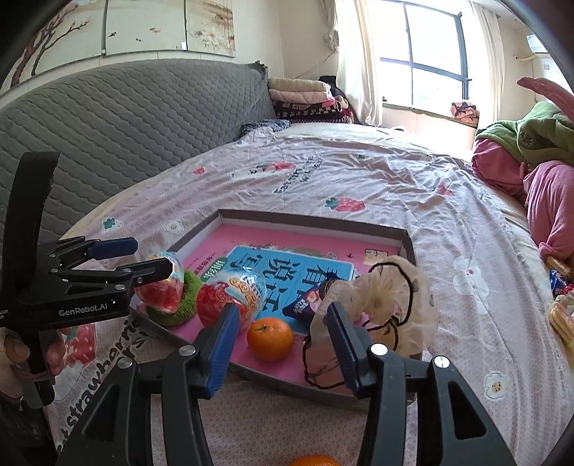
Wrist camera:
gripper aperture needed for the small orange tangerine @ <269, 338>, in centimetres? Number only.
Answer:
3.9
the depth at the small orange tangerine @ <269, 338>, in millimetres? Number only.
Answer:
162
